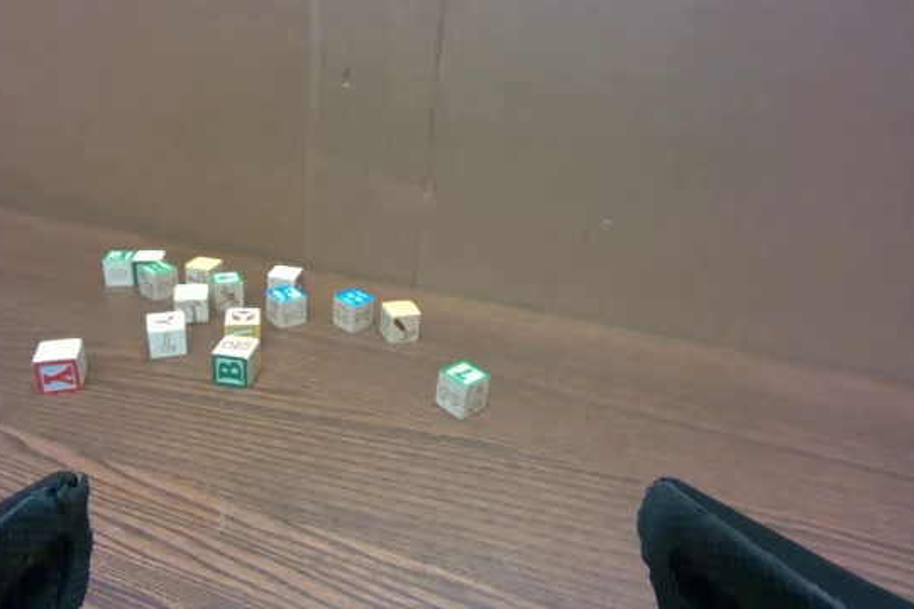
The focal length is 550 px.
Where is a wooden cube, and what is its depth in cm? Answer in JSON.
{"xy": [237, 354], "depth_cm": 43.4}
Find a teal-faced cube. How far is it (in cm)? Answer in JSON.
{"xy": [354, 303], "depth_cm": 53.1}
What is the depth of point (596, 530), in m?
0.334
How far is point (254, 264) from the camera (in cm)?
69.6
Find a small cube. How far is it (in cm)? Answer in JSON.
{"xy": [61, 354], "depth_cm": 41.6}
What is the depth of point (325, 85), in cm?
60.5
